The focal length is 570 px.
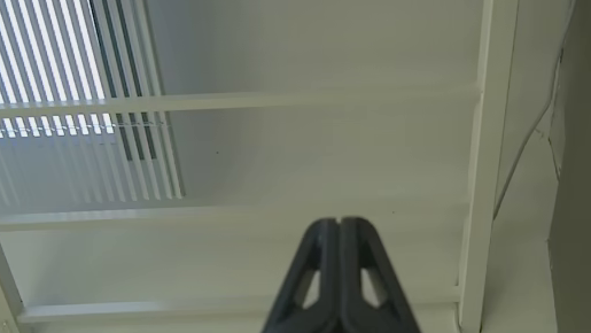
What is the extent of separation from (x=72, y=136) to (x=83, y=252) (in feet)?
0.823

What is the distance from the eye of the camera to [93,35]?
892 millimetres

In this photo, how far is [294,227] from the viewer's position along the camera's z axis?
1115mm

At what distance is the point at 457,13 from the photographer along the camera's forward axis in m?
1.041

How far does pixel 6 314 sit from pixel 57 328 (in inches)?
3.94

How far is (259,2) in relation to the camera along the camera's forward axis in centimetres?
104.5

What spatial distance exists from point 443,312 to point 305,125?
17.73 inches

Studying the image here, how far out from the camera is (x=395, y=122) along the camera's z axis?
1.114 meters

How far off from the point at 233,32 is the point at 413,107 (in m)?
0.373

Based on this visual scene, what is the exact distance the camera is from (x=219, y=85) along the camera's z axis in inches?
43.65

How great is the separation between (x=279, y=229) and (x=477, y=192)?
1.324ft

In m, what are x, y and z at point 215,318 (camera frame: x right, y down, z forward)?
(-0.155, 0.298, 1.090)

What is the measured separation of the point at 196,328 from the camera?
108.6 centimetres

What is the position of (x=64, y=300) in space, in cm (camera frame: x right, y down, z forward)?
(-45.1, 26.4, 110.6)

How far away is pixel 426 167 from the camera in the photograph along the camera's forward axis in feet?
3.712

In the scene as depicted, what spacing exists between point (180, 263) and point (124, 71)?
0.399 metres

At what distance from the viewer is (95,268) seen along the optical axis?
3.692 feet

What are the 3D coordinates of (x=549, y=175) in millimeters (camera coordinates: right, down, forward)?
(516, 18, 1116)
